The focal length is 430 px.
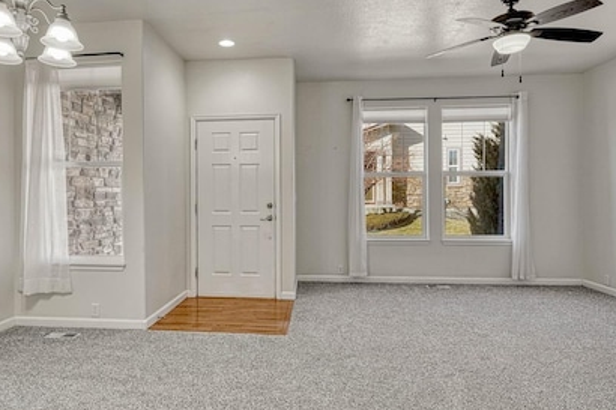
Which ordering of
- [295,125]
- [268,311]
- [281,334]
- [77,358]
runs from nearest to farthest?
[77,358] → [281,334] → [268,311] → [295,125]

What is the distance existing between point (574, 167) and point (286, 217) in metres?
3.92

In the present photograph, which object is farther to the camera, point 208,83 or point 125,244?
point 208,83

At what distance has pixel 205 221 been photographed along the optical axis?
197 inches

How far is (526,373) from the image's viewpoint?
3.04m

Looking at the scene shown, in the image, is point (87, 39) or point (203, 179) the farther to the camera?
point (203, 179)

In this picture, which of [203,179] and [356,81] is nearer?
[203,179]

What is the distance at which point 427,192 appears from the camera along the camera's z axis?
19.9 feet

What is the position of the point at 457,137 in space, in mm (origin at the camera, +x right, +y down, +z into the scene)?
(2032, -934, 6098)

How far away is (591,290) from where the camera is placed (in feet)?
18.7

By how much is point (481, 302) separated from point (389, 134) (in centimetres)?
252

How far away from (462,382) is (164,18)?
3.71 metres

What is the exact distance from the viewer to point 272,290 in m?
4.98

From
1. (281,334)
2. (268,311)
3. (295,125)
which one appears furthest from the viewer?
(295,125)

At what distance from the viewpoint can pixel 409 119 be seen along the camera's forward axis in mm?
6105

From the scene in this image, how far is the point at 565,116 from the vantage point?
19.5ft

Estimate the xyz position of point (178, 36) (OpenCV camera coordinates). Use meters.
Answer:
(-1.31, -1.68, 4.15)

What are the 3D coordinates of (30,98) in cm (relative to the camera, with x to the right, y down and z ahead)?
(-251, -96, 366)

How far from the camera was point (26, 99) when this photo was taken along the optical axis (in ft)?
12.0

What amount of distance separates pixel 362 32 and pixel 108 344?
11.9ft

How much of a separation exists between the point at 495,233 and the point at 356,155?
2201 mm

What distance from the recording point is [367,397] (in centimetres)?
259

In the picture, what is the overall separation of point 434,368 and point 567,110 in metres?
4.49
